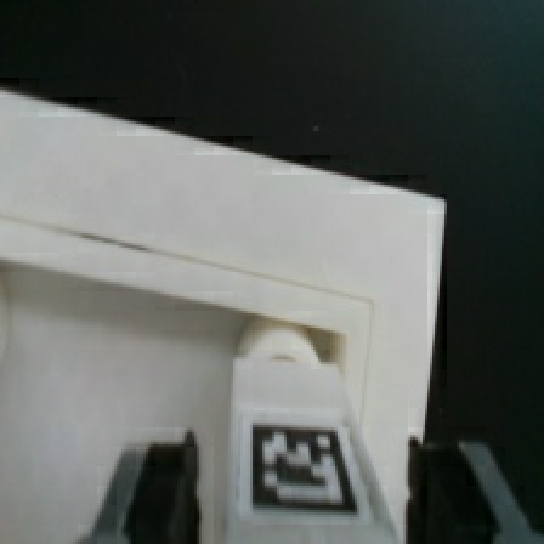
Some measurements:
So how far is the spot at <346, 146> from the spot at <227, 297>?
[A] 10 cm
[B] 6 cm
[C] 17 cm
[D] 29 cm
[B] 6 cm
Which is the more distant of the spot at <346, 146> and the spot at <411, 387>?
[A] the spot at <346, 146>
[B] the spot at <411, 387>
[A] the spot at <346, 146>
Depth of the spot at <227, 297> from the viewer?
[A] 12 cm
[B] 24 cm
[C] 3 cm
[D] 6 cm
[A] 12 cm
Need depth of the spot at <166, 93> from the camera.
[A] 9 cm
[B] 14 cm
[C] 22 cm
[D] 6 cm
[B] 14 cm
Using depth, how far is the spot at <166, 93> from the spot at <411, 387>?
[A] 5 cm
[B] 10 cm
[B] 10 cm
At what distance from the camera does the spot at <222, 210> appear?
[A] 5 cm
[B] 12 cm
[B] 12 cm
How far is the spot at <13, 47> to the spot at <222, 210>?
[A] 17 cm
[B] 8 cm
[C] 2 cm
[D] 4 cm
[B] 8 cm
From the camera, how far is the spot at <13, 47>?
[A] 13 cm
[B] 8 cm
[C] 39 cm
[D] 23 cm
[A] 13 cm
